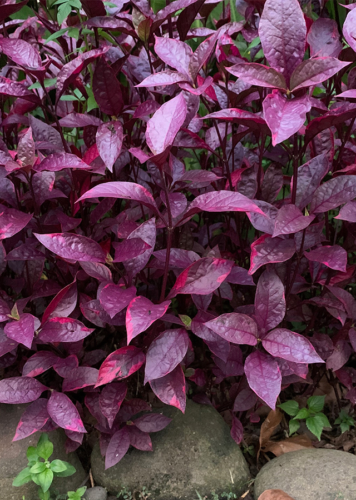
The width of the green plant sprout at [307, 415] is 3.0 inches.
The distance separating the green plant sprout at [307, 415] and the pink leaf at [290, 346] is roughly 8.9 inches.
The longest measurement of the pink leaf at [290, 346] is around 2.9 inches.
